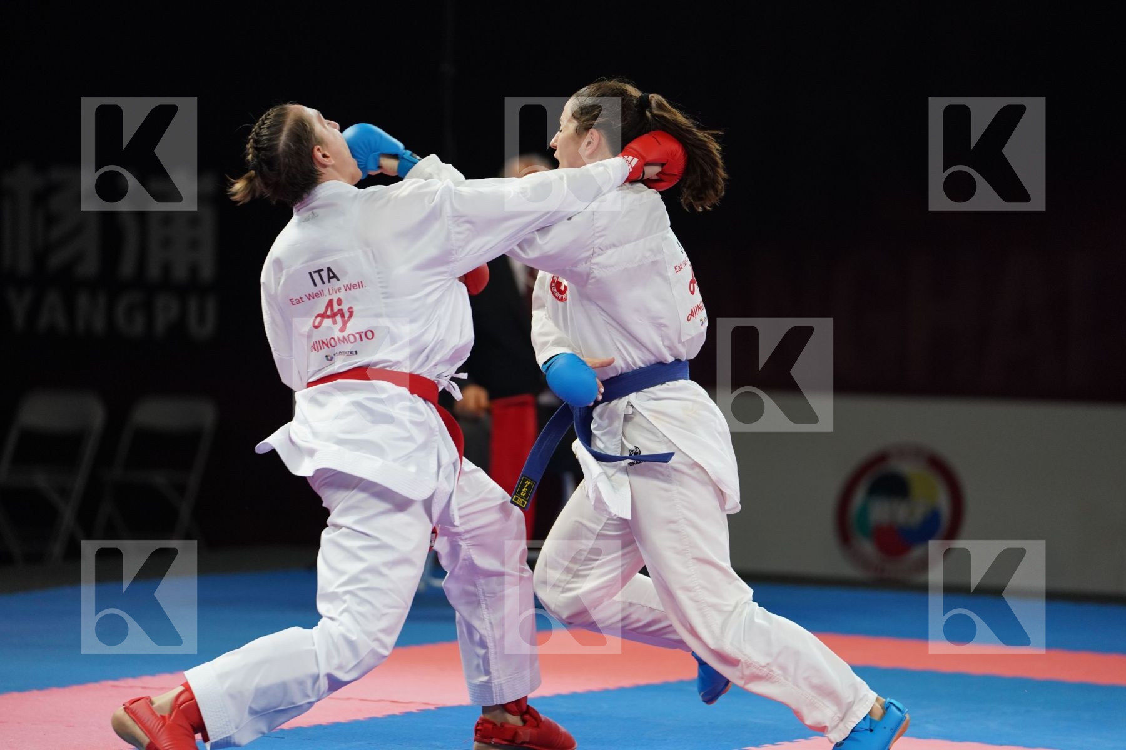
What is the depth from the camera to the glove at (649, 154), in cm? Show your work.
Edge pixels: (620, 155), (686, 155)
Real size across the line of sight ≈ 14.2 cm
Apparent size = 686 − 620 = 66 px
Focal length ≈ 6250 px
Distance from the camera = focal length × real size / apparent size = 6250 × 14.2 / 66 = 1344.7 cm
